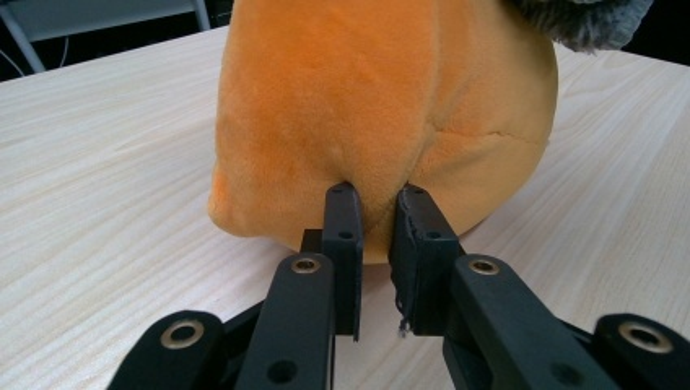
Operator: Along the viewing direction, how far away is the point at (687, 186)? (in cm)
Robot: 19.9
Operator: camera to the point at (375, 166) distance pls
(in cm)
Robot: 9.2
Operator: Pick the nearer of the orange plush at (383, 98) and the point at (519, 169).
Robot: orange plush at (383, 98)
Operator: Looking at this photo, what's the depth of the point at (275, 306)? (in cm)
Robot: 6.0
